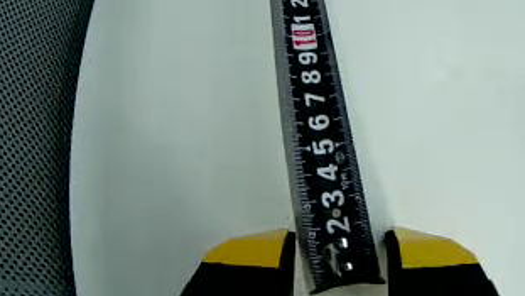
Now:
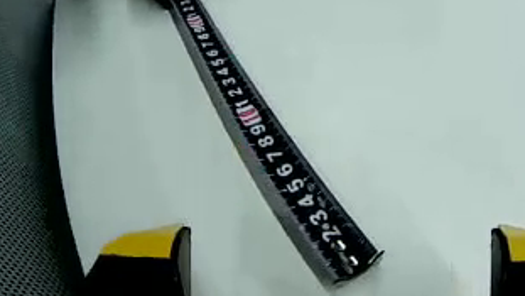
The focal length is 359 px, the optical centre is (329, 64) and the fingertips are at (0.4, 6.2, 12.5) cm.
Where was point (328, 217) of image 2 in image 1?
[344, 203]
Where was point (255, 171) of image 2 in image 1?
[285, 111]
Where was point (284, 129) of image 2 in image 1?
[337, 69]
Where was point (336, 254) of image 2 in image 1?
[332, 254]
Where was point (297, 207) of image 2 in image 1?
[314, 176]
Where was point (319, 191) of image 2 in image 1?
[347, 167]
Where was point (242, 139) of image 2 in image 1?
[284, 64]
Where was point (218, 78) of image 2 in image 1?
out of view
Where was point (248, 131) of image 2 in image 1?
[296, 57]
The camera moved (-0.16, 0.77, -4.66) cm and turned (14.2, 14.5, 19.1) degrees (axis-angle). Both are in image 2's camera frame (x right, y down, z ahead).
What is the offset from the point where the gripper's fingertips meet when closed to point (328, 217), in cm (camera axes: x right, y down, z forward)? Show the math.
Same point in image 1: (344, 203)
Lens distortion: small
Without the rotation = (344, 203) rotated by (-14.2, -14.5, -19.1) degrees = (317, 319)
Parallax in y = 319 − 217 = 102 px
Pixels from centre = 319 − 64 = 255 px
Depth = (focal length × move down − pixels from centre × move ahead) ÷ parallax = (359 × 0.77 − 255 × (-4.66)) ÷ 102 = (276.43 − (-1188.3)) ÷ 102 = 1464.73 ÷ 102 = 14.4 cm
Right of the camera ≈ -0.1 cm
Down from the camera ≈ 6.6 cm
Offset = (right, down, depth) − fingertips = (-0.1, 6.6, 14.4) − (0.4, 6.2, 12.5) = (-0.5, 0.4, 1.9) cm
Is that point where the fingertips would close? no
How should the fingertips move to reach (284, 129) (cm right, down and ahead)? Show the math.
Same point in image 1: (337, 69)
Lens distortion: small
Without the rotation = (337, 69) rotated by (-14.2, -14.5, -19.1) degrees = (261, 173)
Parallax in y = 173 − 129 = 44 px
Pixels from centre = 173 − 64 = 109 px
Depth = (focal length × move down − pixels from centre × move ahead) ÷ parallax = (359 × 0.77 − 109 × (-4.66)) ÷ 44 = (276.43 − (-507.94)) ÷ 44 = 784.37 ÷ 44 = 17.8 cm
Right of the camera = (x − centre x) × depth ÷ focal length = (284 − 329) × 17.8 ÷ 359 = -2.2 cm
Down from the camera = (y − centre y) × depth ÷ focal length = (129 − 64) × 17.8 ÷ 359 = 3.2 cm
Offset = (right, down, depth) − fingertips = (-2.2, 3.2, 17.8) − (0.4, 6.2, 12.5) = (-2.6, -3.0, 5.3) cm
Is that point where the fingertips would close? no
